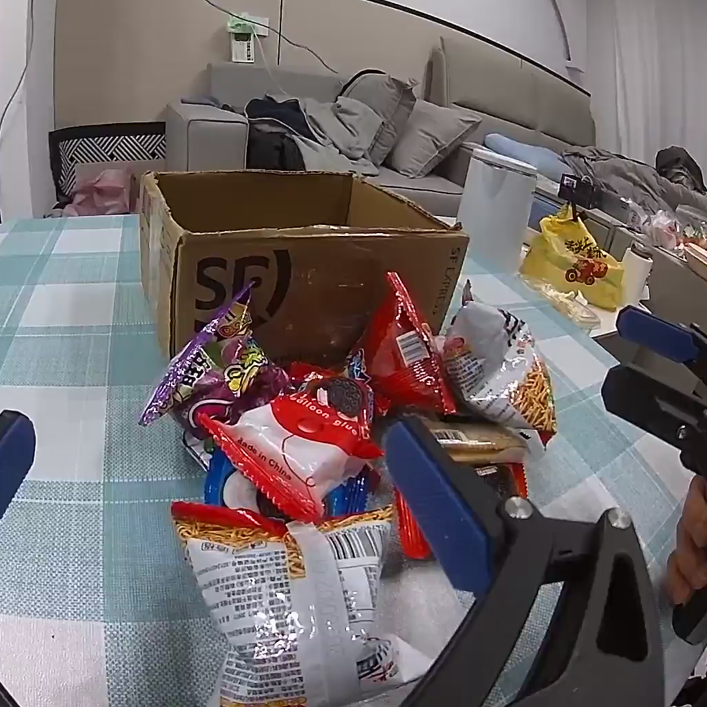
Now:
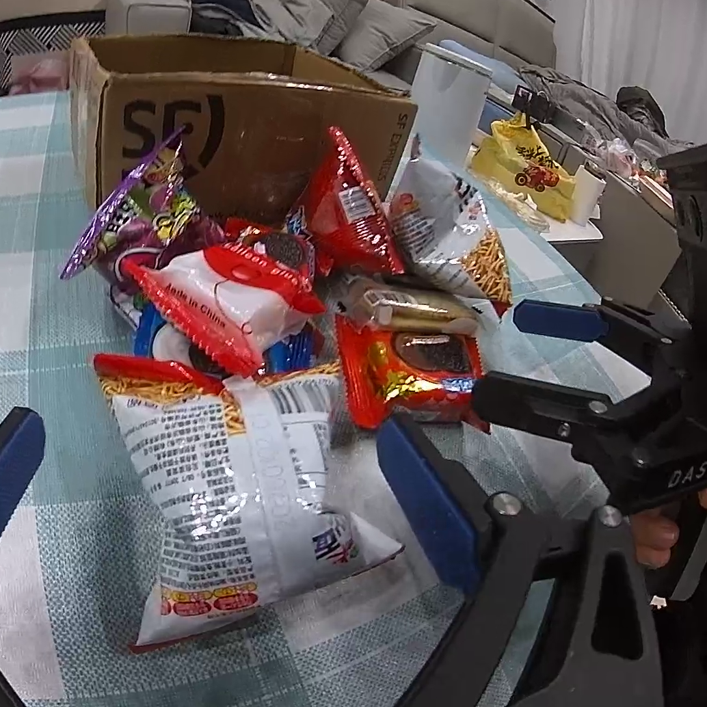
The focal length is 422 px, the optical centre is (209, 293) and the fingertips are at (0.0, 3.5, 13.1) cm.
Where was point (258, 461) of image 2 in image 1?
[316, 601]
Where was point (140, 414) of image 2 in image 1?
[213, 556]
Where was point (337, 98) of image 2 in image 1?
[394, 242]
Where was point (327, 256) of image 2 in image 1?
[385, 398]
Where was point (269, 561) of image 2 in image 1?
[318, 681]
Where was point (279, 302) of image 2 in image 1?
[340, 453]
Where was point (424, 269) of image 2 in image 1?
[474, 405]
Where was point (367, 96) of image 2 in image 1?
[422, 236]
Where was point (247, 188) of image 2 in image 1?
[310, 332]
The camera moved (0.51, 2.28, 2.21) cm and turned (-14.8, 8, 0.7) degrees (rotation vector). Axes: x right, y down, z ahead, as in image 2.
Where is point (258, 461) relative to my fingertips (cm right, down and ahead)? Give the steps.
In image 1: (316, 601)
Lens distortion: too large to triangulate
Depth by eye: about 12.7 cm
Right of the camera: about 1.6 cm
Down from the camera: about 5.4 cm
From the fingertips = (right, down, depth) - fingertips = (1.6, 5.4, 12.7) - (0.0, 3.5, 13.1) = (1.6, 1.9, -0.4) cm
Is that point where the fingertips would close? maybe
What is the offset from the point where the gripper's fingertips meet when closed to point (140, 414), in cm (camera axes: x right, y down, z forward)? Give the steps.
In image 1: (213, 556)
Lens distortion: too large to triangulate
Depth by eye: about 14.8 cm
Right of the camera: about -2.5 cm
Down from the camera: about 4.4 cm
From the fingertips = (right, down, depth) - fingertips = (-2.5, 4.4, 14.8) - (0.0, 3.5, 13.1) = (-2.5, 0.9, 1.7) cm
Is that point where the fingertips would close? maybe
